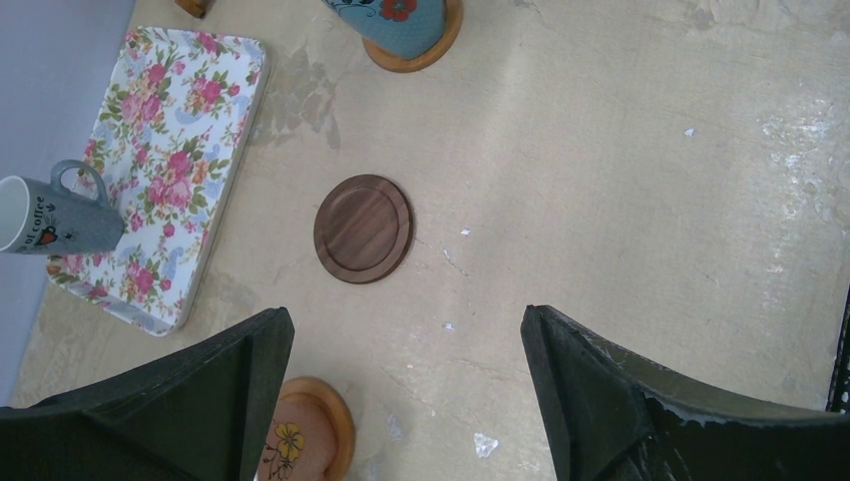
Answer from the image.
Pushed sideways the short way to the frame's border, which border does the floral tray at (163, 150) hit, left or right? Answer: left
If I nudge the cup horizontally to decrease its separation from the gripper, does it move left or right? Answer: right
